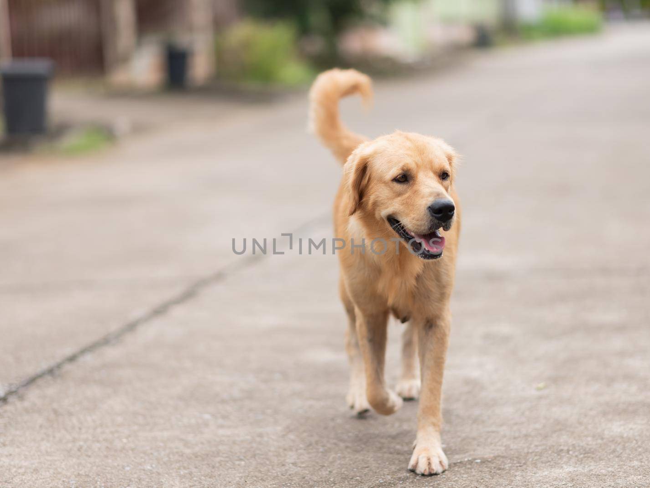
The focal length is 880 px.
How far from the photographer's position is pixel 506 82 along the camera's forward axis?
23.6 meters

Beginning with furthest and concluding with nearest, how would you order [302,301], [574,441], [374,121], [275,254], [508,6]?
[508,6] → [374,121] → [275,254] → [302,301] → [574,441]

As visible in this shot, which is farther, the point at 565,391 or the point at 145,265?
the point at 145,265

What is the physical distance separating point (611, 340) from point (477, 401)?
48.0 inches

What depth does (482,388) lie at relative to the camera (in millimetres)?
4475

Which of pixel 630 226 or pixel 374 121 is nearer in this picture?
pixel 630 226

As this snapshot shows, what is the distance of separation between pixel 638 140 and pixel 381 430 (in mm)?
9817

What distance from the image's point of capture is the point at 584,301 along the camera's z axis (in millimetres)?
5855

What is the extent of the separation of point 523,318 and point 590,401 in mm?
1389

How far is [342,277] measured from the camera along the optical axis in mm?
4210

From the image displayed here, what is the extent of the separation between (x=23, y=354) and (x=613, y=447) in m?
3.35

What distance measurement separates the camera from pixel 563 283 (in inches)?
249

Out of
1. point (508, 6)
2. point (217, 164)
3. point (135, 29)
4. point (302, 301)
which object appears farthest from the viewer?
point (508, 6)

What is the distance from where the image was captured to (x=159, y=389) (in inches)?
183

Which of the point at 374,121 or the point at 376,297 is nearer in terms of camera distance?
the point at 376,297

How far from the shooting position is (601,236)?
758 cm

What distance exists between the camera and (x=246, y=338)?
17.8 feet

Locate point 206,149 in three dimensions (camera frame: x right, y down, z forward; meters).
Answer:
(-1.86, -1.47, 13.84)

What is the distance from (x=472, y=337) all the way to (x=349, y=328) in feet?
3.64

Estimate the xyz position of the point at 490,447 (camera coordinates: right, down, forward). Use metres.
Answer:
(0.71, 0.87, 3.78)

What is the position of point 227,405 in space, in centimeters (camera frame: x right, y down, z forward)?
(-48, 80, 438)

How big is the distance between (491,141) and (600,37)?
40.4 meters

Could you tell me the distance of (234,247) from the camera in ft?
25.5
